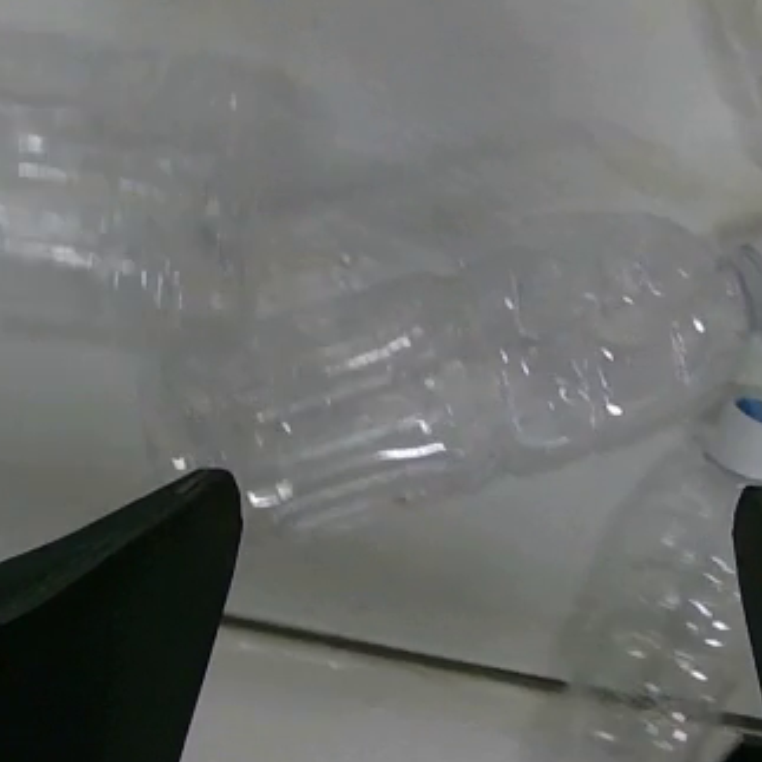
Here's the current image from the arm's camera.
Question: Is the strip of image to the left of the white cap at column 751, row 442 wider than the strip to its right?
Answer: yes

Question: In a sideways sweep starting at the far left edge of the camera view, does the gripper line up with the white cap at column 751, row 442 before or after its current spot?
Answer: after

